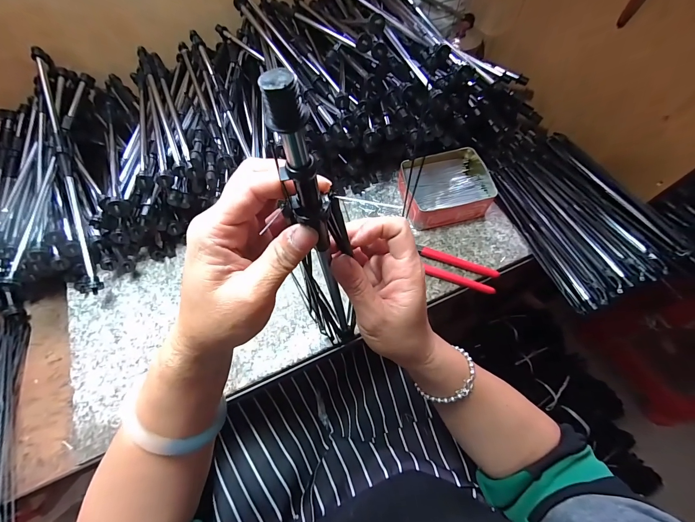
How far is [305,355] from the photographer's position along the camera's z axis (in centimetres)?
39.1

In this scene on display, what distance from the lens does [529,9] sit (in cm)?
50.6

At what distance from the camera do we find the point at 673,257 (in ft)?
1.269

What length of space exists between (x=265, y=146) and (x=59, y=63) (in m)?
0.396

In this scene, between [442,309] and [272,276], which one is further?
[442,309]

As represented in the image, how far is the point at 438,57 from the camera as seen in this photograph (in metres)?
0.377

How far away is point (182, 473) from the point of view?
0.219 meters

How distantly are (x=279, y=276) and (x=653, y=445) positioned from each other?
1633 mm

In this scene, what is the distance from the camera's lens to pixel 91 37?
1.665 feet

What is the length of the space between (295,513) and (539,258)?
1.622 ft

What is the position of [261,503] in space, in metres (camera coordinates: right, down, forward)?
(-0.121, 0.341, 0.432)

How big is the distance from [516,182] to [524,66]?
0.232m

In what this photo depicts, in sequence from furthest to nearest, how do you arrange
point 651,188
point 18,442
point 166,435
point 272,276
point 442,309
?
point 442,309 → point 651,188 → point 18,442 → point 166,435 → point 272,276

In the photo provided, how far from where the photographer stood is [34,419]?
1.292 feet

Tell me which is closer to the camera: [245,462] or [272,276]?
[272,276]

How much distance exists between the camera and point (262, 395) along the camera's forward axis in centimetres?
52.4

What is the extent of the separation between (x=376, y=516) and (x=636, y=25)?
0.647 meters

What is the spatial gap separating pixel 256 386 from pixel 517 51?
2.304ft

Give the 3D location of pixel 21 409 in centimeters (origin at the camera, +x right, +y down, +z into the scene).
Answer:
(-42.3, 19.2, 39.8)

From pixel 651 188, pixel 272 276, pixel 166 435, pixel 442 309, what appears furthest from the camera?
pixel 442 309

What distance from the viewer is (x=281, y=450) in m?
0.485

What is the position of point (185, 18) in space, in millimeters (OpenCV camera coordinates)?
(-280, -418, 528)

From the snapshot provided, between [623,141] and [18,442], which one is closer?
[18,442]
